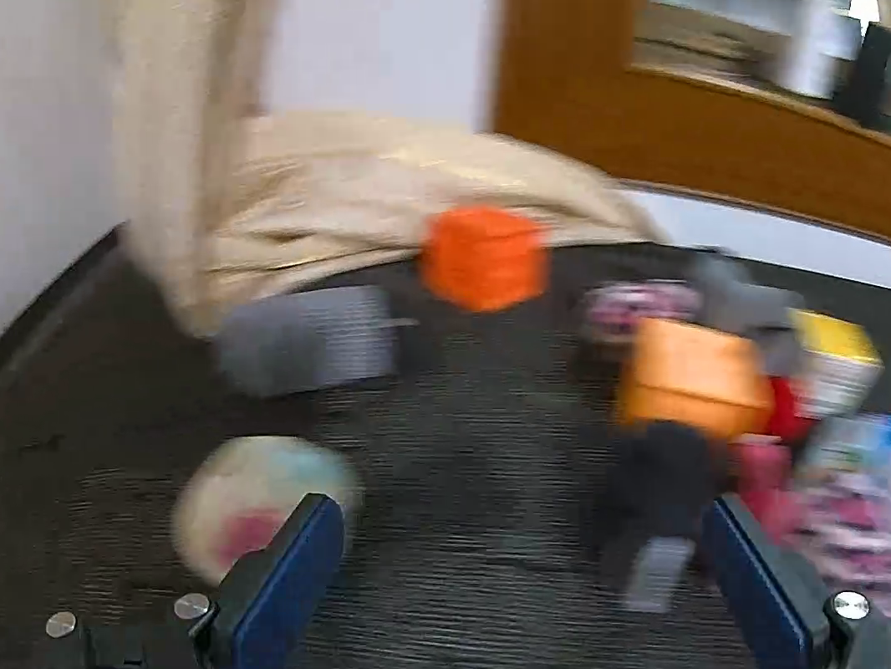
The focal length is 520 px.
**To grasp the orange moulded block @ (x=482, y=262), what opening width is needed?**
8.4 centimetres

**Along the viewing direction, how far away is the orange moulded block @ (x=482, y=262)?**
30.9 centimetres

